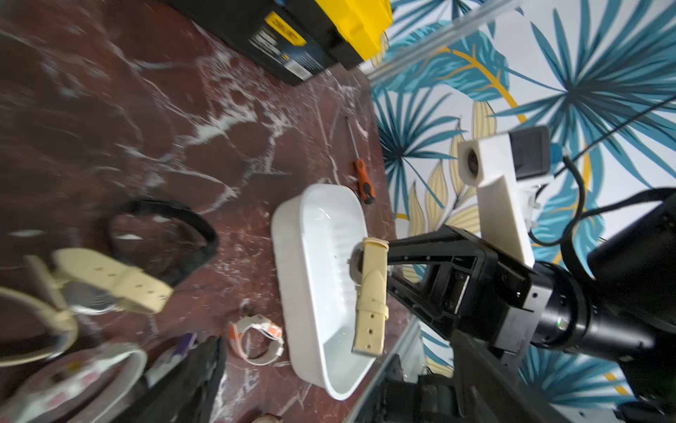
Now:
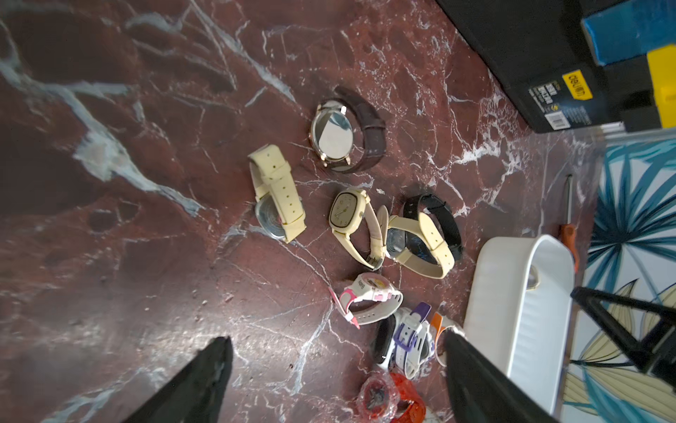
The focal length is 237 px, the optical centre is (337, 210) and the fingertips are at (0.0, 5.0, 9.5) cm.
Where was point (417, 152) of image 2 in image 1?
[97, 151]
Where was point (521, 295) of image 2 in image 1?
[306, 260]
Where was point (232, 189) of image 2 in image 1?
out of view
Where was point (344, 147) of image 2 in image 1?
out of view
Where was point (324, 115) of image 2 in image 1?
out of view
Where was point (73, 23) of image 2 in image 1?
out of view
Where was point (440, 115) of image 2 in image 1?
[125, 91]
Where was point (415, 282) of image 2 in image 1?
[185, 309]
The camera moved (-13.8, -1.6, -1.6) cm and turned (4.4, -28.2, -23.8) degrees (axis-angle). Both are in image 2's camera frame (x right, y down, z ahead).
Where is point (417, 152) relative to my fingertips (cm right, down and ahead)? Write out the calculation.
In image 1: (97, 151)
Lens distortion: small
With the camera's turn undone = (97, 151) rotated by (-4.4, 28.2, 23.8) degrees = (290, 135)
Parallax in x = 290 - 417 = -127 px
Pixels from centre = 290 - 337 = -47 px
Depth = (focal length · move right - pixels from centre · move ahead) / parallax = (237 · (-13.8) - (-47) · (-1.6)) / (-127) = (-3270.6 - 75.2) / (-127) = -3345.8 / (-127) = 26.3 cm
Right of the camera ≈ 8.9 cm
Down from the camera ≈ -6.1 cm
From the fingertips = (right, down, depth) - fingertips = (8.9, -6.1, 26.3) - (0.0, 5.0, 9.5) = (8.9, -11.1, 16.8) cm
If I closed now, would that point be between the fingertips? no
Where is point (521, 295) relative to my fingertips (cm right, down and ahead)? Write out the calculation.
In image 1: (306, 260)
Lens distortion: small
With the camera's turn undone = (306, 260) rotated by (-4.4, 28.2, 23.8) degrees = (400, 289)
Parallax in x = 400 - 521 = -121 px
Pixels from centre = 400 - 337 = 63 px
Depth = (focal length · move right - pixels from centre · move ahead) / parallax = (237 · (-13.8) - 63 · (-1.6)) / (-121) = (-3270.6 - (-100.8)) / (-121) = -3169.8 / (-121) = 26.2 cm
Right of the camera ≈ 20.5 cm
Down from the camera ≈ 8.9 cm
From the fingertips = (right, down, depth) - fingertips = (20.5, 8.9, 26.2) - (0.0, 5.0, 9.5) = (20.5, 3.9, 16.7) cm
If I closed now, would that point be between the fingertips? no
